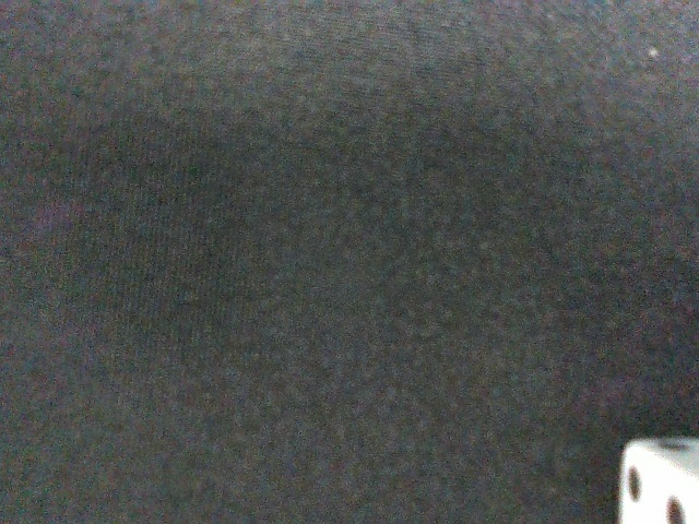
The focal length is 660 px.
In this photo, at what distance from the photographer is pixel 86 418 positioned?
0.07m

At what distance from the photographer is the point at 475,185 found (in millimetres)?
71

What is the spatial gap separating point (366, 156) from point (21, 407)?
0.04 metres

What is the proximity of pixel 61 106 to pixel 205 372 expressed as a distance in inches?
1.27

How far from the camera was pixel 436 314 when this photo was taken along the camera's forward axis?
2.78 inches

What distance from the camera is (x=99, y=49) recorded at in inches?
2.80

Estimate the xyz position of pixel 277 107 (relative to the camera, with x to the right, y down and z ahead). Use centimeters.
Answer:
(-0.8, -1.7, 7.1)

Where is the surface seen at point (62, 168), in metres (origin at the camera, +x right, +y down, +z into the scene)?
(-0.031, -0.010, 0.071)

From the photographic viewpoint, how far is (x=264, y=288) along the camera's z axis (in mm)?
71

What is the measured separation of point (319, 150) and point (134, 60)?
22mm

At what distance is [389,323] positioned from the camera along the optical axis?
71mm

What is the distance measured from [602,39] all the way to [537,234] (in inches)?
0.85

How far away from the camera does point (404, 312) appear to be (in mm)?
71

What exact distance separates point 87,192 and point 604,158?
55 millimetres

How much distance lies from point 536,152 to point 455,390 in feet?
0.09

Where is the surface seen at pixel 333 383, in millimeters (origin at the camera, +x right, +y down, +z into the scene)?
(-2, 13, 71)

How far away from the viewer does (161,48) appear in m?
0.07

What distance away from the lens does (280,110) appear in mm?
71
